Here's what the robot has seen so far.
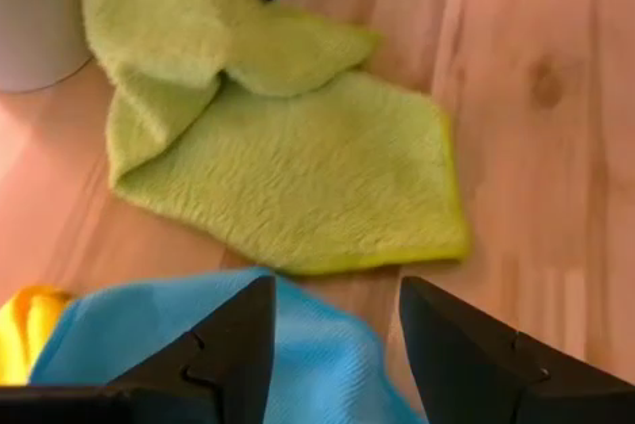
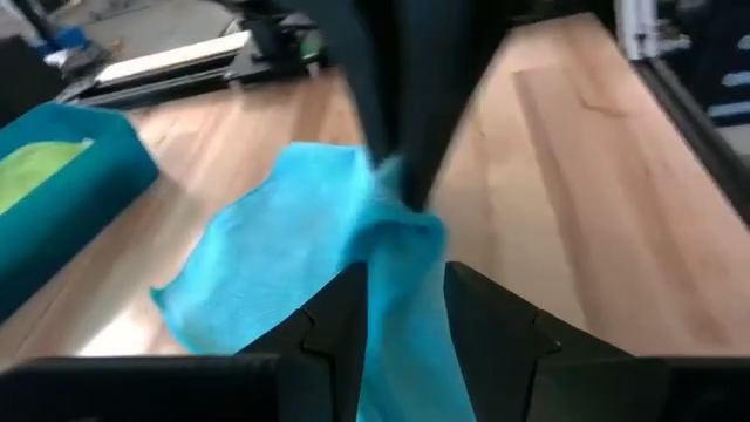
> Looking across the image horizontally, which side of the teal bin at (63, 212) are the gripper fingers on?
Right
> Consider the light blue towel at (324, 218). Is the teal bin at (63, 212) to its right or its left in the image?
Left
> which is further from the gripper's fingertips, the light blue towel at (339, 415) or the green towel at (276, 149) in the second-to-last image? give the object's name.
The green towel
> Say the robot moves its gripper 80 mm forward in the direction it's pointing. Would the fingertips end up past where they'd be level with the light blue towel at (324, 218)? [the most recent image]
No
